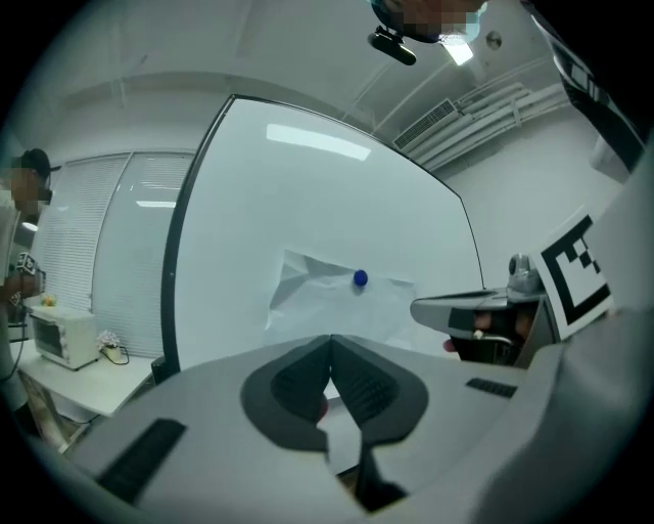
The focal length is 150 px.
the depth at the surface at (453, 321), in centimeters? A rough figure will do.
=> 10 centimeters
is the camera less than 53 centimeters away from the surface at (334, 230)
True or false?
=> true
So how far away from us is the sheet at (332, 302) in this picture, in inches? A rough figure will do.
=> 9 inches
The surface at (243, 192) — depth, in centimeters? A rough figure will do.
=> 21 centimeters
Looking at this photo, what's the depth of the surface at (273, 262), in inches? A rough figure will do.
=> 8 inches
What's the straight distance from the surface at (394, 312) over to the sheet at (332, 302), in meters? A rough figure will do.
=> 0.14 meters
